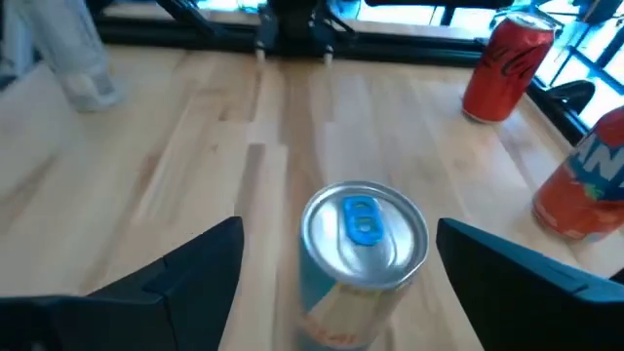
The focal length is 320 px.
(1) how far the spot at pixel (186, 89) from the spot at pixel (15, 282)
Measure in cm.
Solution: 28.0 centimeters.
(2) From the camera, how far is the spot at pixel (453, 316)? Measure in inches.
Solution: 9.5 inches.
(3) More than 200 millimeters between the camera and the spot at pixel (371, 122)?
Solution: Yes.
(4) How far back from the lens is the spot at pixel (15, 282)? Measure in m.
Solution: 0.234 meters.
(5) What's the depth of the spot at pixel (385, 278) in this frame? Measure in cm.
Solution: 11.9 centimeters.
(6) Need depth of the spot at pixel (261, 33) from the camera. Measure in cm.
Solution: 49.6 centimeters.
